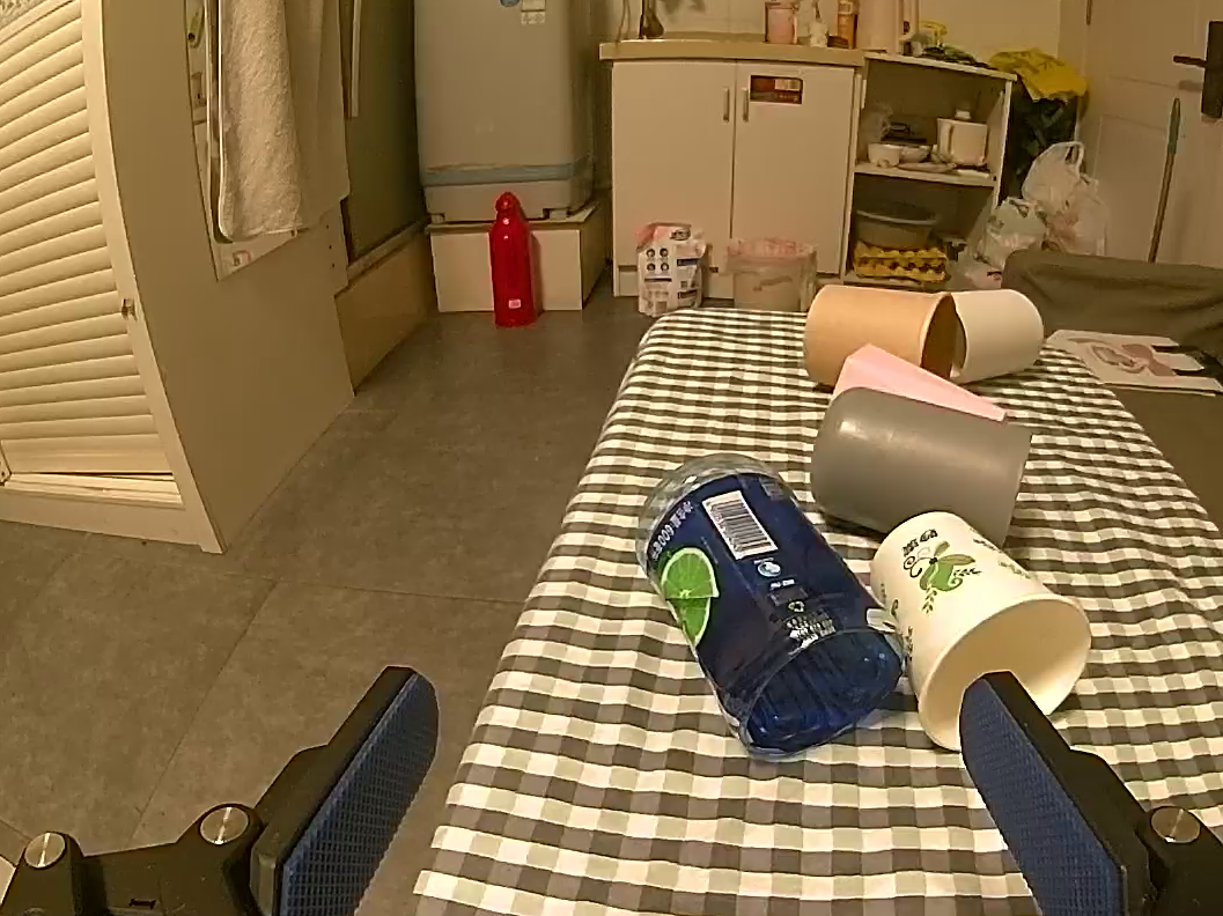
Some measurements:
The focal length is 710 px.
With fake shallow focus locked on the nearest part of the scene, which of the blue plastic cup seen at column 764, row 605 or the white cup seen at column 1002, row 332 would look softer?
the white cup
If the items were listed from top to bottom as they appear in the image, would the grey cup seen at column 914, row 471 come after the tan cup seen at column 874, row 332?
yes
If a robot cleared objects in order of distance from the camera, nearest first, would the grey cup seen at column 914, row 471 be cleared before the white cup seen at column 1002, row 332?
yes
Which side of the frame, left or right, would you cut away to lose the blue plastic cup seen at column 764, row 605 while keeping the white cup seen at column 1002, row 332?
left
